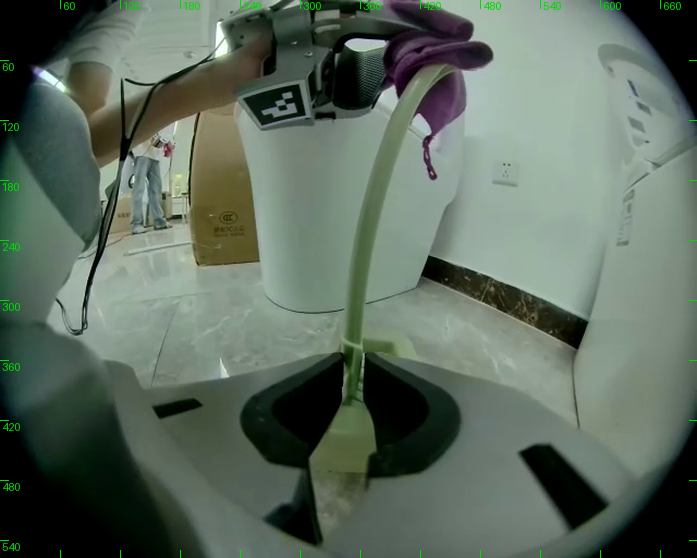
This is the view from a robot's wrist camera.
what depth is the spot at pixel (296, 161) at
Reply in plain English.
The camera is 21.2 cm from the spot at pixel (296, 161).
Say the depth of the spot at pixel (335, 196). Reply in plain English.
Around 25.0 cm.
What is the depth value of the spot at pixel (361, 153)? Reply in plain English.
I'd say 22.7 cm.
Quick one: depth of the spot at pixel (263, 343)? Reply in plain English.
Depth: 22.8 cm.
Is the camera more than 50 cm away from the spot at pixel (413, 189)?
no
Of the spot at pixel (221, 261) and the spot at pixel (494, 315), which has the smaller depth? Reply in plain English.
It looks like the spot at pixel (494, 315) is nearer.
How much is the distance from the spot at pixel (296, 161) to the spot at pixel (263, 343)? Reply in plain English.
About 28.5 cm, straight-line.
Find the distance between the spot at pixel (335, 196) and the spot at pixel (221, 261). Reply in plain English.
Around 51.5 cm, point to point.
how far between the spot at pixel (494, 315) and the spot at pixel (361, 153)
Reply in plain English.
About 57.6 cm, straight-line.
